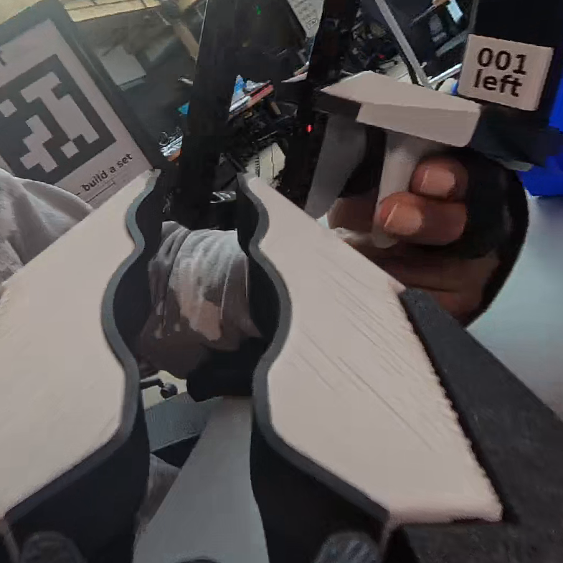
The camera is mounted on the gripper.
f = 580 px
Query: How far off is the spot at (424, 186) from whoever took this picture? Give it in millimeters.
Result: about 219 millimeters
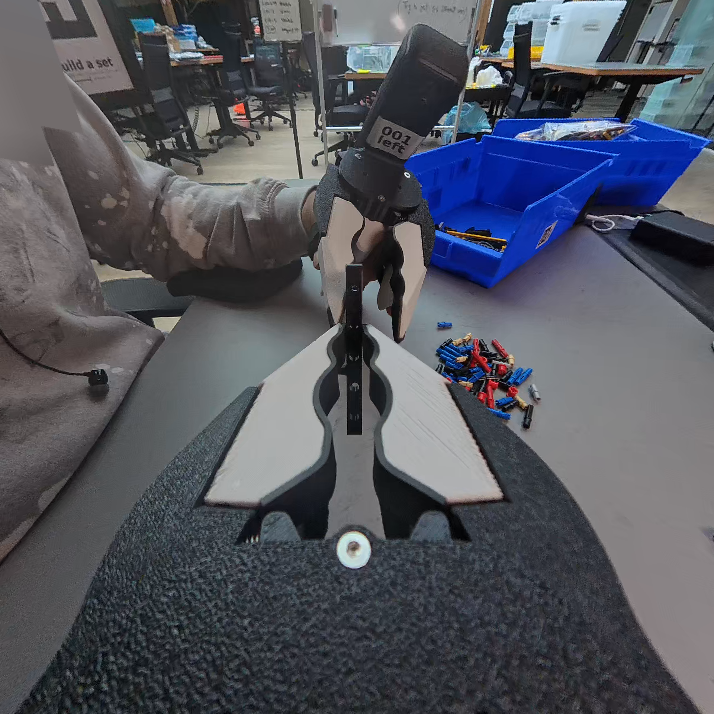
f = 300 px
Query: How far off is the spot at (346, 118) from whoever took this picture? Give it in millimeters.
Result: about 2759 millimeters
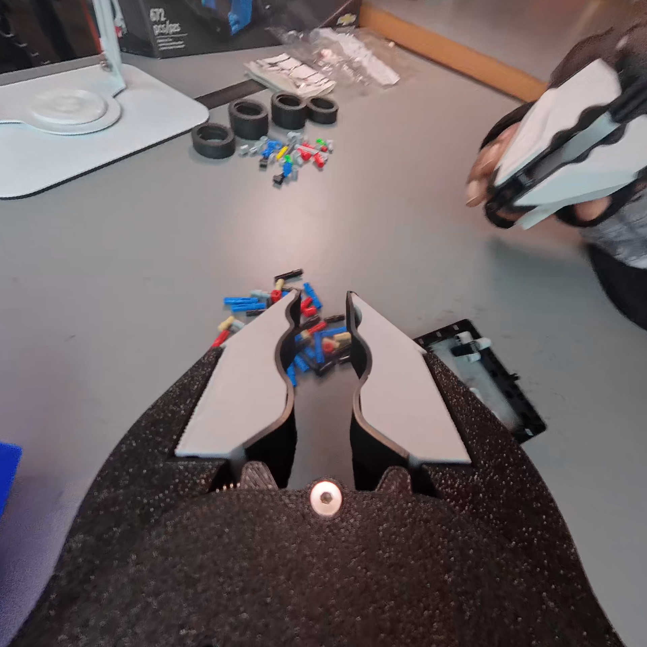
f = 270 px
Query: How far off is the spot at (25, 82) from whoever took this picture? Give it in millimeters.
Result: about 289 millimeters
